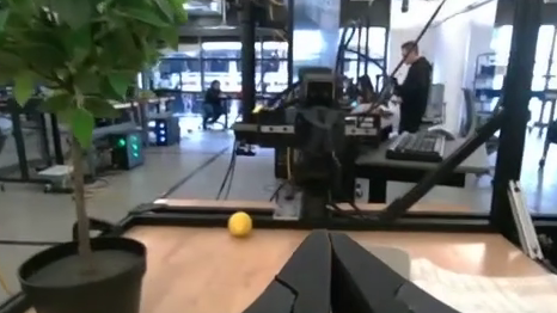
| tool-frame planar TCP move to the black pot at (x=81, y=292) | left: 21 centimetres, then down: 16 centimetres |
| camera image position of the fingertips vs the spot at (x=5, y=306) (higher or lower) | higher |
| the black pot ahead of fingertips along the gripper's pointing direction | 20 centimetres |
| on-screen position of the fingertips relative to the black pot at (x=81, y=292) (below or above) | above |
